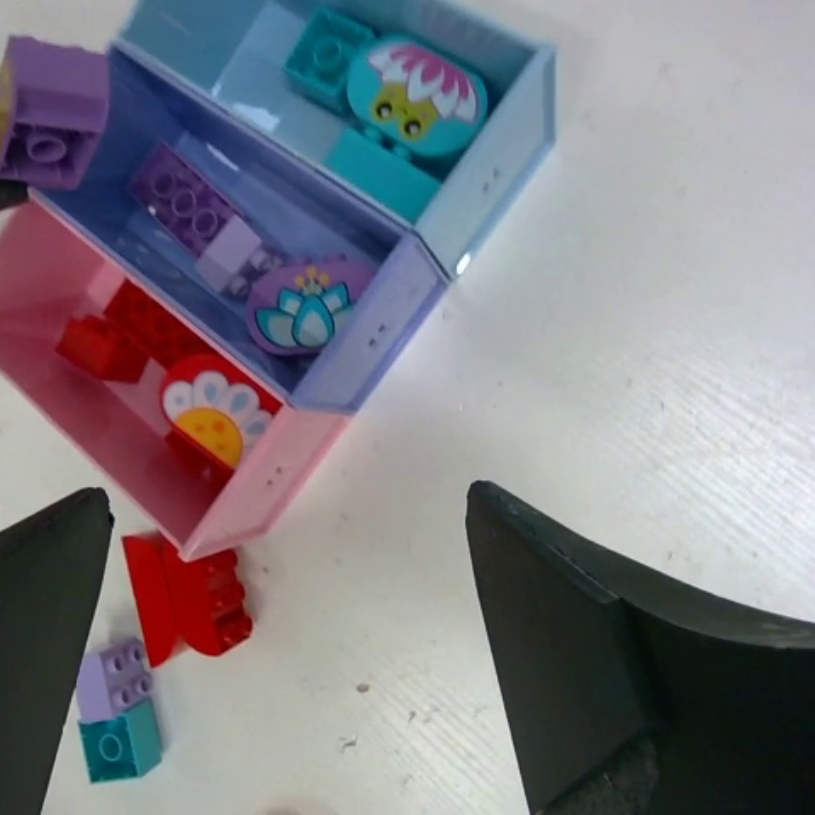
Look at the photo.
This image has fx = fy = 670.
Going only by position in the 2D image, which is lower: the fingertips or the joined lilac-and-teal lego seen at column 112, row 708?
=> In the 2D image, the joined lilac-and-teal lego seen at column 112, row 708 appears lower than the fingertips.
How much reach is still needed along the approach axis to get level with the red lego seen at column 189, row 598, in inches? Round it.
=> 2 inches.
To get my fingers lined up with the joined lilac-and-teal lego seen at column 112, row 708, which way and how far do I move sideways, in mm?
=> Around 90 millimetres left.
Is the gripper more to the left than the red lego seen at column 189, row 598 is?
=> no
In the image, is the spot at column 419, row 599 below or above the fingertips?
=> The spot at column 419, row 599 appears below the fingertips in the image.
